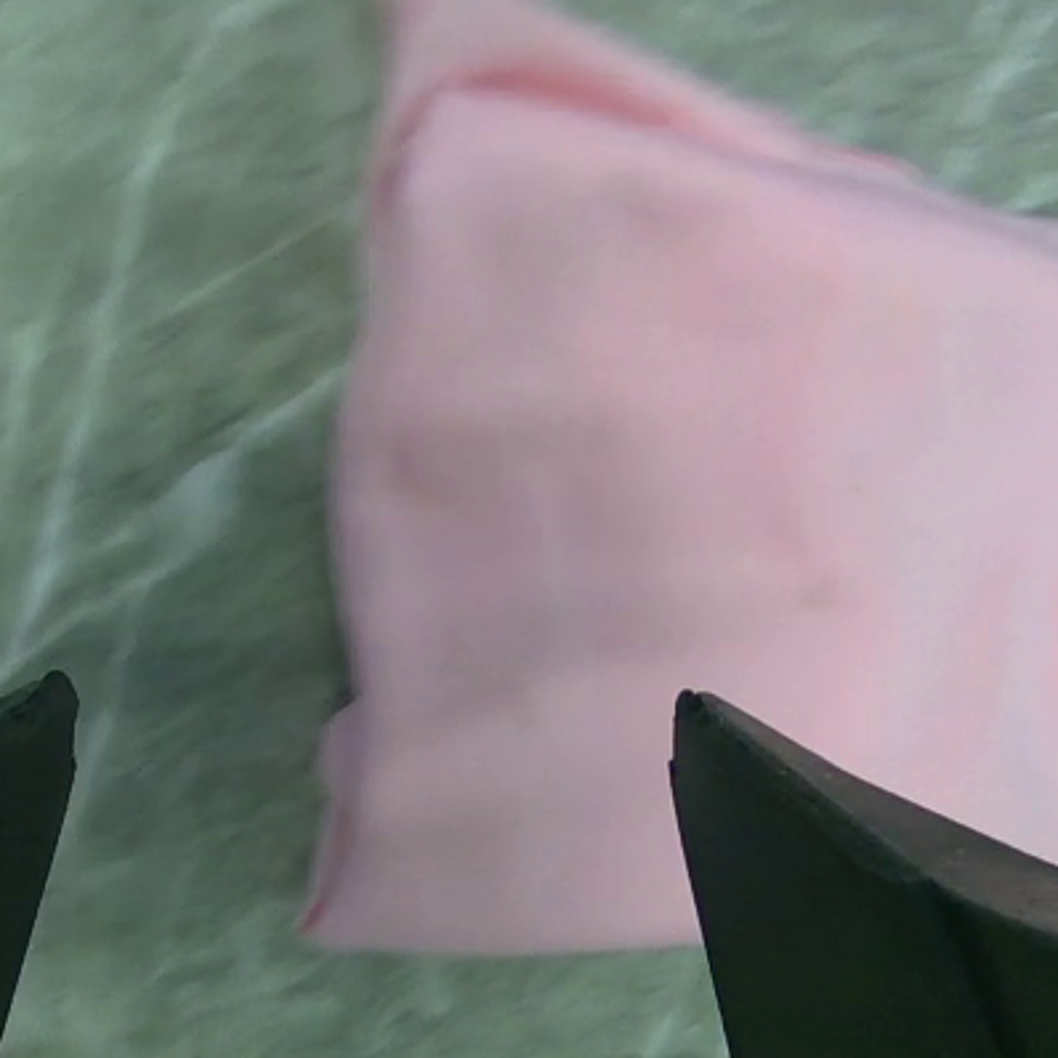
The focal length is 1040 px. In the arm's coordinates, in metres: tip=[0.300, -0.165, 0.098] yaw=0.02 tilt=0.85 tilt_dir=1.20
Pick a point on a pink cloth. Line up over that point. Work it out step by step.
Pink cloth: at (748, 418)
Where the gripper would land: (232, 624)
Offset right in the picture: about 0.109 m
Offset up in the picture: about 0.046 m
Picture right, in the arm's axes = (cos(yaw), sin(yaw)) = (cos(0.02), sin(0.02)) = (1.000, 0.020)
Picture up, in the arm's axes = (-sin(yaw), cos(yaw)) = (-0.020, 1.000)
Move = offset right * picture right + offset up * picture up = 0.109 * (1.000, 0.020) + 0.046 * (-0.020, 1.000) = (0.108, 0.048) m
Target = tip + move = (0.300, -0.165) + (0.108, 0.048) = (0.408, -0.117) m
Length of the move = sqrt(0.108^2 + 0.048^2) = 0.118 m
Lined up already (within 0.02 m)? 0.118 >= 0.02, so no
